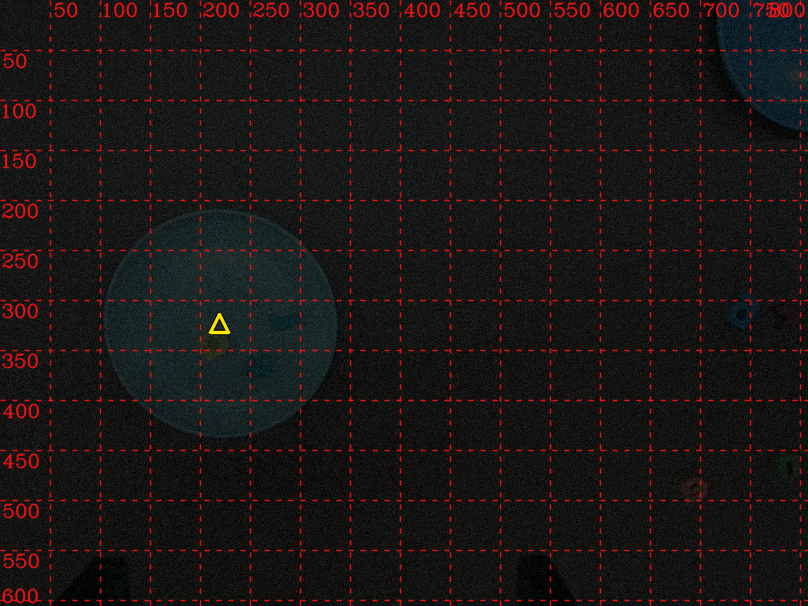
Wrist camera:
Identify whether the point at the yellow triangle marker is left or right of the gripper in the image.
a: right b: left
b
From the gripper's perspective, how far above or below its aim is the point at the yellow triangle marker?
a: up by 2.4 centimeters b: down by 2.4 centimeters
a
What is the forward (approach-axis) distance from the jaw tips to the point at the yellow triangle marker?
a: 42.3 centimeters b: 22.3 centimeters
a
